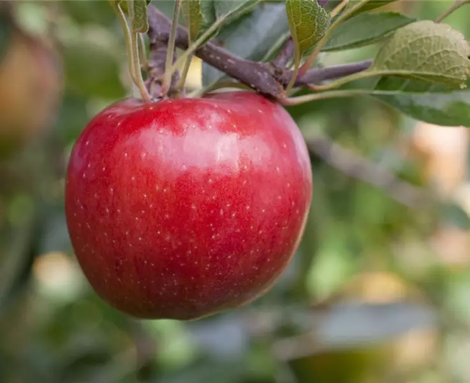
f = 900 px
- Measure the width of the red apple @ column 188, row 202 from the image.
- 76 mm
